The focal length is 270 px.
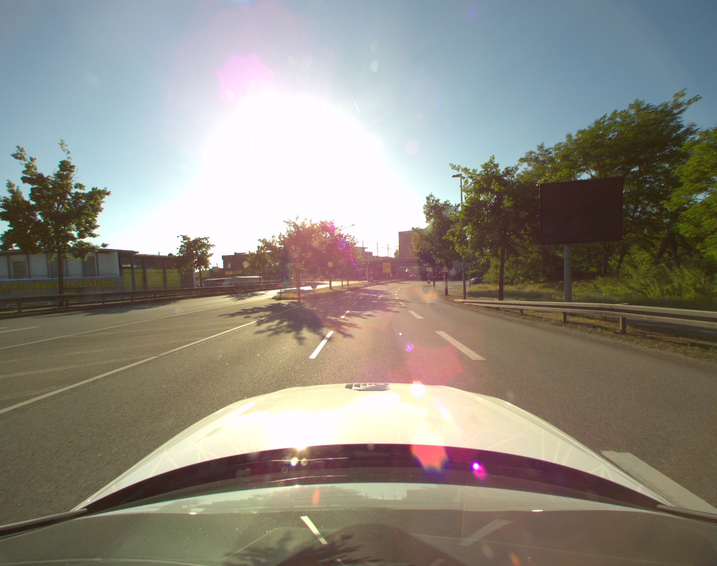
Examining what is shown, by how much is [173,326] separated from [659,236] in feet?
107

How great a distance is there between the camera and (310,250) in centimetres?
2383

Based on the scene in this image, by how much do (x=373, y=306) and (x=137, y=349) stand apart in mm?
12138

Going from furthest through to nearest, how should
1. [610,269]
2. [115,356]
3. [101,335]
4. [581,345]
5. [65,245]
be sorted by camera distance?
1. [610,269]
2. [65,245]
3. [101,335]
4. [581,345]
5. [115,356]

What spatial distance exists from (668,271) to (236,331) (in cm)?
2134

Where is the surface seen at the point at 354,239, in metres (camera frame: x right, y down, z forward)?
(-1.37, -6.10, 39.28)

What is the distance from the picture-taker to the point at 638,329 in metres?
7.09

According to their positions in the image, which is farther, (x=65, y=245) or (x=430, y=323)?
(x=65, y=245)

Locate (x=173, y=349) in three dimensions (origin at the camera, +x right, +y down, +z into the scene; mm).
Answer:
(-4331, 1530, 6116)

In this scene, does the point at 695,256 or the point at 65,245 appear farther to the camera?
the point at 65,245

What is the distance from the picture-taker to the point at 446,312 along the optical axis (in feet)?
42.8

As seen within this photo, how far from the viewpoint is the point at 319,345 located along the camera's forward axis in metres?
6.48

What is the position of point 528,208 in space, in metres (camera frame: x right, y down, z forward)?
(6.88, -2.99, 11.20)

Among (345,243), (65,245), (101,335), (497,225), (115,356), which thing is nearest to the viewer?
(115,356)

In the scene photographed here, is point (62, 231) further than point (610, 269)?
No

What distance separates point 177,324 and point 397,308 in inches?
401

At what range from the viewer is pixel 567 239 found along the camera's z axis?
9234 millimetres

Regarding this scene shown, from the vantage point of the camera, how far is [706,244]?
459 inches

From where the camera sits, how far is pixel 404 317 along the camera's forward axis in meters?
11.6

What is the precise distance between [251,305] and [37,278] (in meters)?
25.8

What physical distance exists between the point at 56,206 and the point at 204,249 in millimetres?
13472

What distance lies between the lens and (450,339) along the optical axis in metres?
7.01

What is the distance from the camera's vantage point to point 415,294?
101 feet
